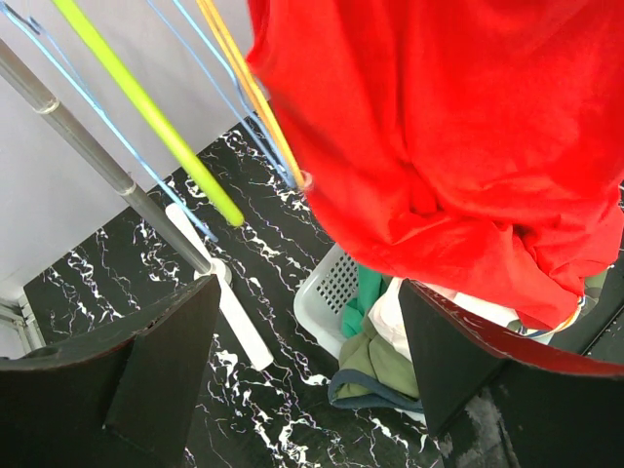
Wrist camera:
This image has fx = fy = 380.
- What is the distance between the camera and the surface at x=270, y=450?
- 50.5 cm
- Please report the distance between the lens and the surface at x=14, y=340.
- 68.7 cm
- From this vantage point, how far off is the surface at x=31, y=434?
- 5.1 cm
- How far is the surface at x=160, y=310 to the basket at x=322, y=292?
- 42.6 cm
